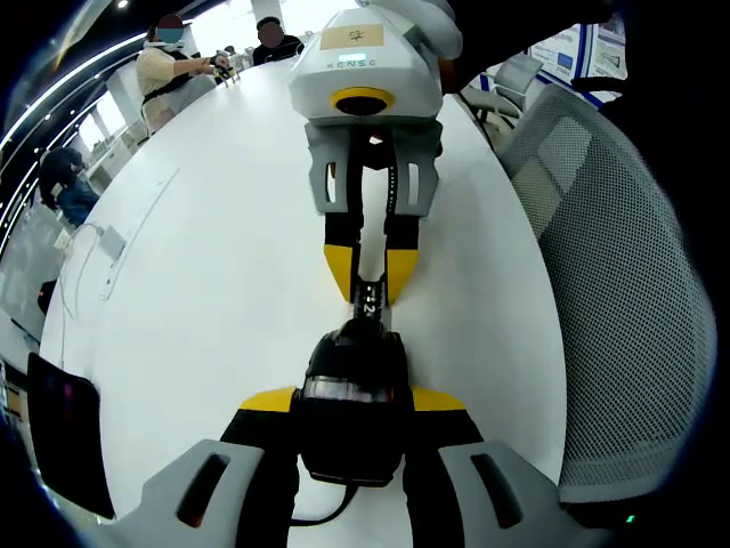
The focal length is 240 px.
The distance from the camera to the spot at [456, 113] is 361 millimeters.
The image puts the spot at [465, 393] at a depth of 155 millimeters.
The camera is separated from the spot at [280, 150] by 331 millimeters.
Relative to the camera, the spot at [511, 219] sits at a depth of 226 millimeters.
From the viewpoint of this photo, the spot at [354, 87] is 74 millimeters away.
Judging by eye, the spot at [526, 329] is 171 millimeters from the camera.
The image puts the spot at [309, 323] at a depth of 190 millimeters.
